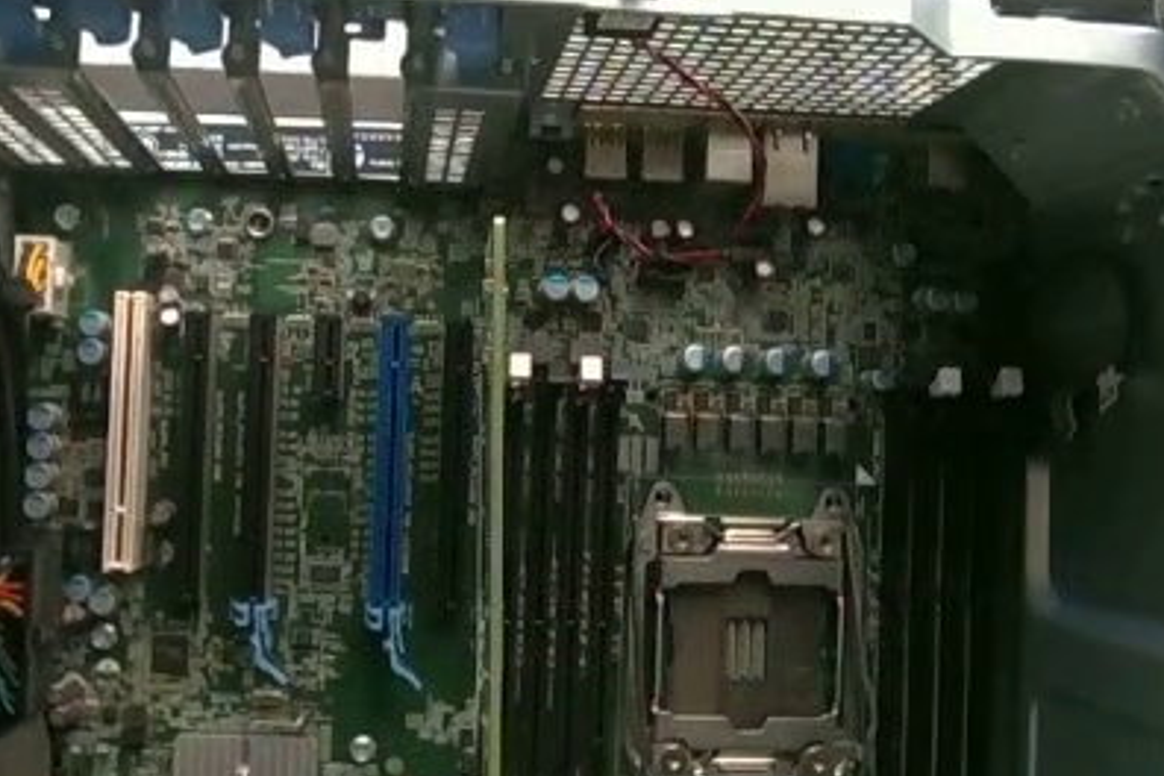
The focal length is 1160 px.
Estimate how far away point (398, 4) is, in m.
0.258
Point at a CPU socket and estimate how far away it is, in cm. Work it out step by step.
Position in the image: (748, 604)
Edges: (630, 636), (861, 648)
Span in the image = sqrt((861 - 630)**2 + (648 - 636)**2) = 231 px
True span ~ 7.6 cm
Distance from the camera = focal length * true span / span in the image = 1160 * 7.6 / 231 = 38.2 cm
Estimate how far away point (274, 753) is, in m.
0.361
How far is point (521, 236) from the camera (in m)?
0.377
